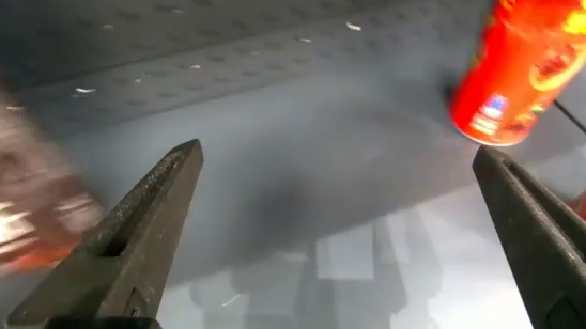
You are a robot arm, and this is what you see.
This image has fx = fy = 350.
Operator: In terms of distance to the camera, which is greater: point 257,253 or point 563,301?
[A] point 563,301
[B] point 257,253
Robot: [B]
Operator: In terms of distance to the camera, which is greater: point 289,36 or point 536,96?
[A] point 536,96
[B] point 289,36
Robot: [B]
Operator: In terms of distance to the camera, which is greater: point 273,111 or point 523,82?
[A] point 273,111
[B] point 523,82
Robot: [A]
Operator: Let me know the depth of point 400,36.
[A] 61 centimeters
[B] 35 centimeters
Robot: [B]
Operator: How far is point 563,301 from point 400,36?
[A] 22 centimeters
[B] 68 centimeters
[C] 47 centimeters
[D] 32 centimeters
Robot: [D]
